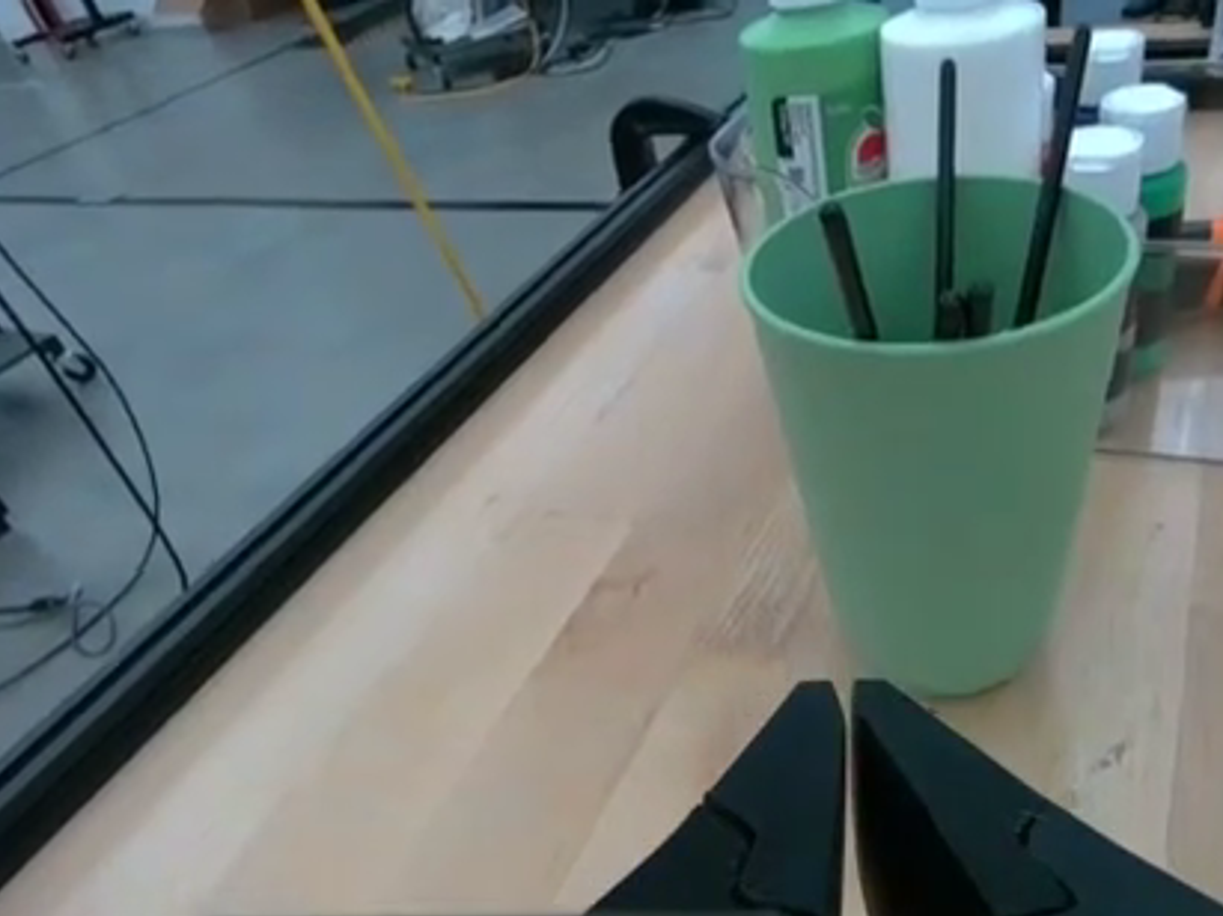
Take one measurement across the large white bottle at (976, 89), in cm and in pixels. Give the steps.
Real size ~ 4.5 cm
Edges: (885, 89), (1039, 89)
Size in pixels = 1039 - 885 = 154 px
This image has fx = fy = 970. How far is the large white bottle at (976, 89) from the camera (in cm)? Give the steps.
Depth = focal length * real size / size in pixels = 970 * 4.5 / 154 = 28.3 cm
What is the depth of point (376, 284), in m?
2.71
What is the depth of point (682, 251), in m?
0.53
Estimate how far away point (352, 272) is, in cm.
279.4
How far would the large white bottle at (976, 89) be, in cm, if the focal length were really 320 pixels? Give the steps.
Depth = focal length * real size / size in pixels = 320 * 4.5 / 154 = 9.4 cm
